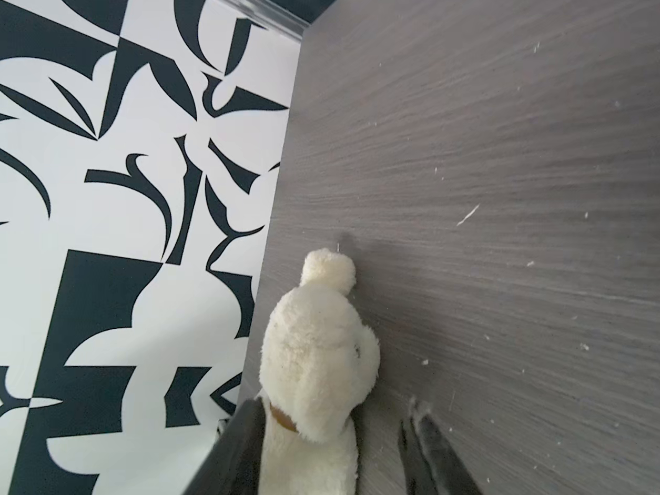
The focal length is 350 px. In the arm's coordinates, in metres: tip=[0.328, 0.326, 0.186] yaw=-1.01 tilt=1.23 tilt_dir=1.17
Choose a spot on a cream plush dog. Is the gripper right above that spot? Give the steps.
Cream plush dog: at (321, 349)
Spot straight below the gripper: (345, 417)
Gap right in the image: about -0.162 m
Gap up in the image: about 0.032 m
Image right, in the arm's axes = (cos(yaw), sin(yaw)) = (cos(-1.01), sin(-1.01)) = (0.532, -0.847)
Image up, in the arm's axes = (-sin(yaw), cos(yaw)) = (0.847, 0.532)
Move = gap right * image right + gap up * image up = -0.162 * (0.532, -0.847) + 0.032 * (0.847, 0.532) = (-0.059, 0.154) m
New position = tip + move = (0.328, 0.326) + (-0.059, 0.154) = (0.269, 0.480) m
Distance to move = sqrt((-0.059)^2 + 0.154^2) = 0.165 m
Lined up (within 0.02 m)? 0.165 >= 0.02, so no
